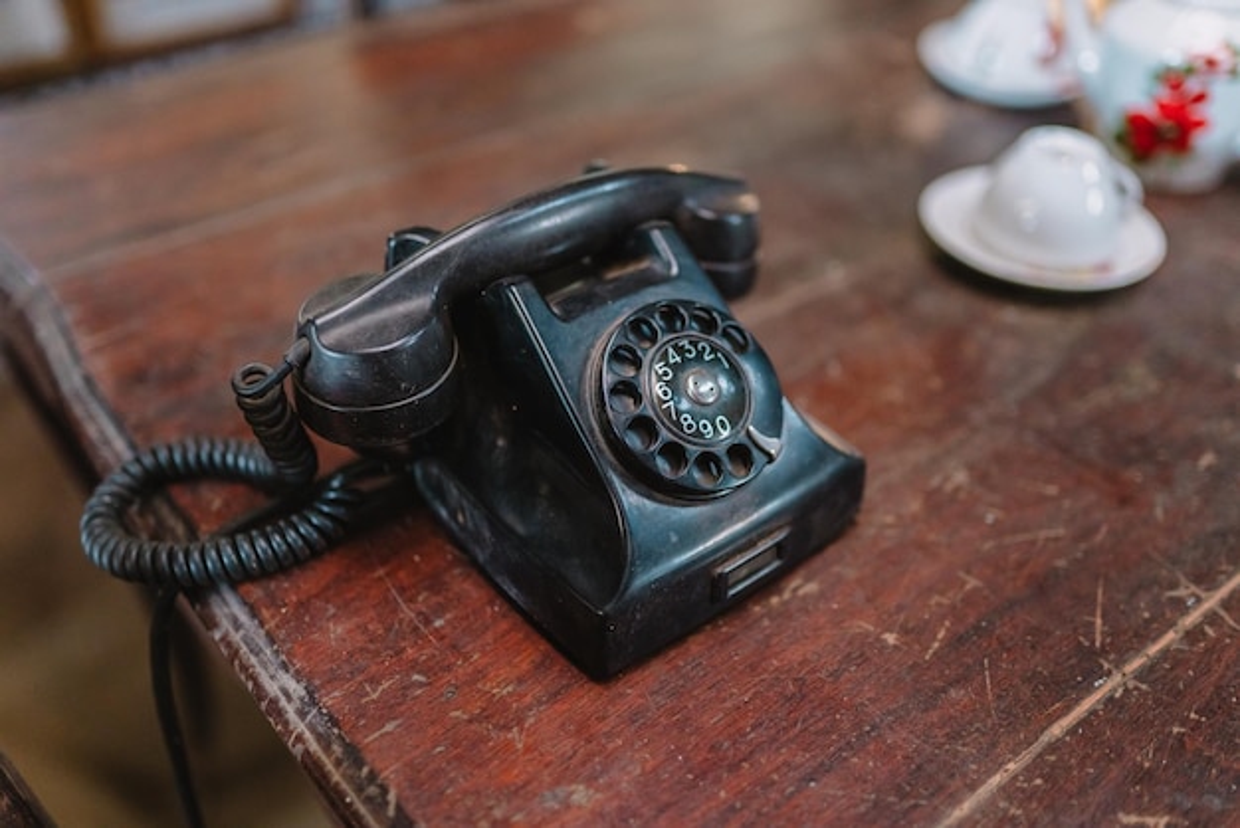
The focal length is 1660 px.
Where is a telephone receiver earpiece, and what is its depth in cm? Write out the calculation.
Location: (428, 272)
Opposite edges: (294, 387), (737, 181)
Size in the image = √((737 − 294)² + (387 − 181)²) = 489 px
True size ≈ 19.2 cm
Depth = focal length × true size / size in the image = 1660 × 19.2 / 489 = 65.2 cm
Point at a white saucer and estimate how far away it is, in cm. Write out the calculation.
Location: (965, 248)
Opposite edges: (918, 212), (1155, 268)
Size in the image = √((1155 − 918)² + (268 − 212)²) = 244 px
True size ≈ 13.7 cm
Depth = focal length × true size / size in the image = 1660 × 13.7 / 244 = 93.2 cm
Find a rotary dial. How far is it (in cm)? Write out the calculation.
Location: (690, 399)
Opposite edges: (636, 311), (743, 482)
Size in the image = √((743 − 636)² + (482 − 311)²) = 202 px
True size ≈ 8.1 cm
Depth = focal length × true size / size in the image = 1660 × 8.1 / 202 = 66.6 cm
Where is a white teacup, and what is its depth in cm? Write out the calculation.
Location: (1056, 201)
Opposite edges: (973, 216), (1139, 185)
Size in the image = √((1139 − 973)² + (216 − 185)²) = 169 px
True size ≈ 9.1 cm
Depth = focal length × true size / size in the image = 1660 × 9.1 / 169 = 89.4 cm
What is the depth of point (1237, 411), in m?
0.811
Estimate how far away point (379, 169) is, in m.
1.011
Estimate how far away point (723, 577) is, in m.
0.665
